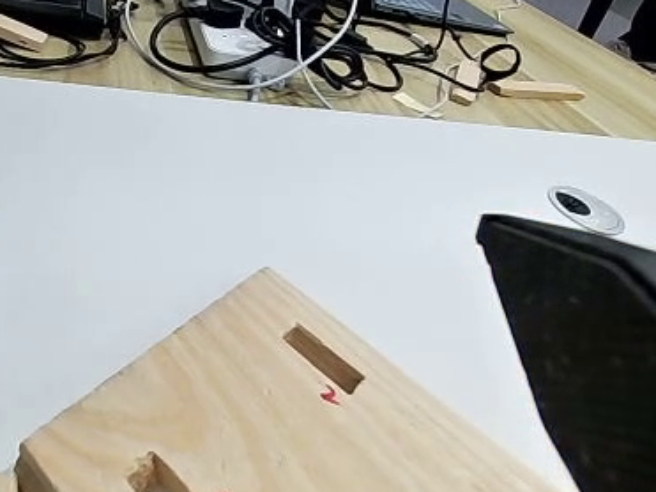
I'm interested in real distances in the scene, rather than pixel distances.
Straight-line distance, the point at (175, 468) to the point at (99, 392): 39 mm.
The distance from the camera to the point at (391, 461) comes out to 213 mm.
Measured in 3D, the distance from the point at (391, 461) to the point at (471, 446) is 36 mm.
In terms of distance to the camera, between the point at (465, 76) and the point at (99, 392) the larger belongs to the point at (465, 76).
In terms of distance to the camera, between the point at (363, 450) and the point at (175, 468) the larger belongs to the point at (363, 450).
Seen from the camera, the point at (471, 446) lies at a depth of 230 mm.
